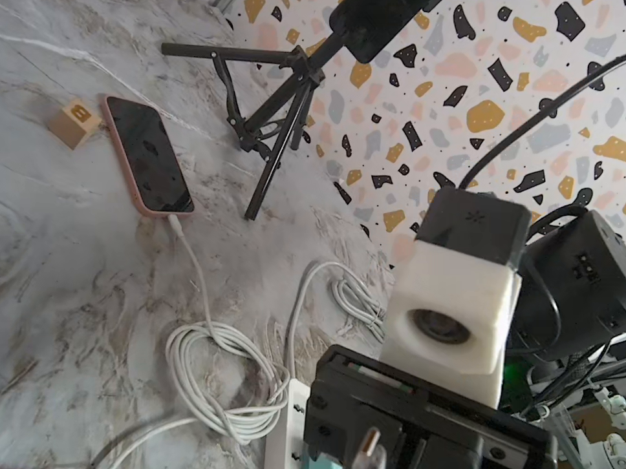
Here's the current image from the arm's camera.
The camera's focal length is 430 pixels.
How far away does the surface at (368, 238) sit from the point where this was shot in mm?
Answer: 906
What distance is there between the surface at (108, 392) and the surface at (201, 173) in mm?
Answer: 308
Tell me if the surface at (183, 46) is nearer to the camera than 960 mm.
Answer: yes
Guess how far the surface at (390, 389) is from the lens. [mm]
Answer: 175
What's the depth of the surface at (79, 405) in this frame in mm?
Answer: 332
The surface at (222, 414) and the surface at (390, 389): distance in mm?
Answer: 247
What's the range from the camera to the surface at (222, 414) in mm?
Answer: 376
Please identify which of the surface at (201, 173) and the surface at (108, 392) is nearest the camera.
Answer: surface at (108, 392)
